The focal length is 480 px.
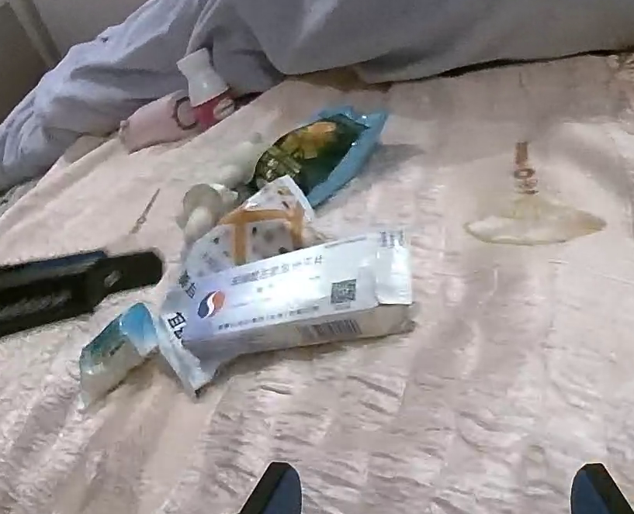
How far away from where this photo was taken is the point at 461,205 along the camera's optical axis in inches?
10.46

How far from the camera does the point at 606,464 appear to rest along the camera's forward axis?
122 mm

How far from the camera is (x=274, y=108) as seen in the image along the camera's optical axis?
492 mm

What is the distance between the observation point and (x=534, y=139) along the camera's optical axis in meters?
0.275

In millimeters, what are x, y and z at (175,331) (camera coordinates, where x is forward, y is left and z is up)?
(272, 84, -40)

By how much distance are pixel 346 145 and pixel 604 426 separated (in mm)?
252

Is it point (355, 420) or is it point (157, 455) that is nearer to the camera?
point (355, 420)

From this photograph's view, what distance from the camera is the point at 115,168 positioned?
0.645 metres

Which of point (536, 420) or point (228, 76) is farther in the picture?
point (228, 76)

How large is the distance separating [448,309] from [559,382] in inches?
2.65

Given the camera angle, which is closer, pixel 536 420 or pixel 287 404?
pixel 536 420

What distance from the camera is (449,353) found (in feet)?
0.623

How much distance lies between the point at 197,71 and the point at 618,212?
1.604 ft

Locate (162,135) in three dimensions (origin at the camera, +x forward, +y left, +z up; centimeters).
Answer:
(60.8, 21.0, 16.6)

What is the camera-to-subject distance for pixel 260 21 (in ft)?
1.493

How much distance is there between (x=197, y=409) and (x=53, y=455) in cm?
13.4

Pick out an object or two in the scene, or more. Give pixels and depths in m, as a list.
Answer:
- bed (503, 420): 0.152 m

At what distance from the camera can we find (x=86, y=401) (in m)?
0.296
